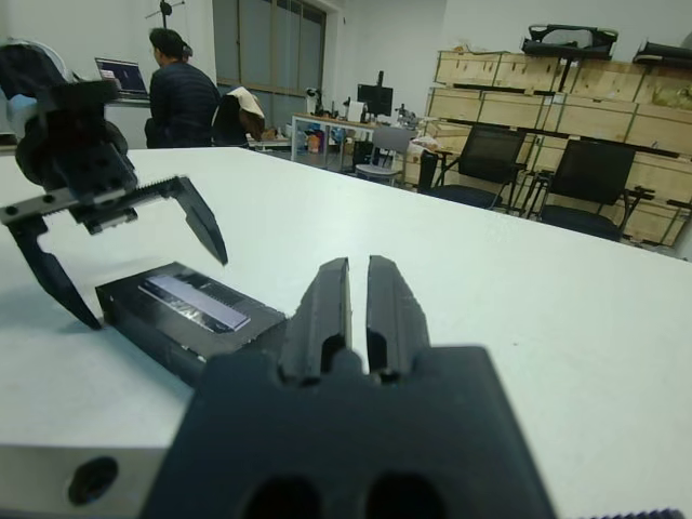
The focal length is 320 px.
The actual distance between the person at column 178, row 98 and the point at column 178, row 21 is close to 203.7 cm.
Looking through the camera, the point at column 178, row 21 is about 323.3 cm away.
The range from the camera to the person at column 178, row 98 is 203.7 cm.
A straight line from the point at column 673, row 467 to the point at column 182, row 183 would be 35.8 cm long.
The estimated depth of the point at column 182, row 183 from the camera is 24.2 cm.
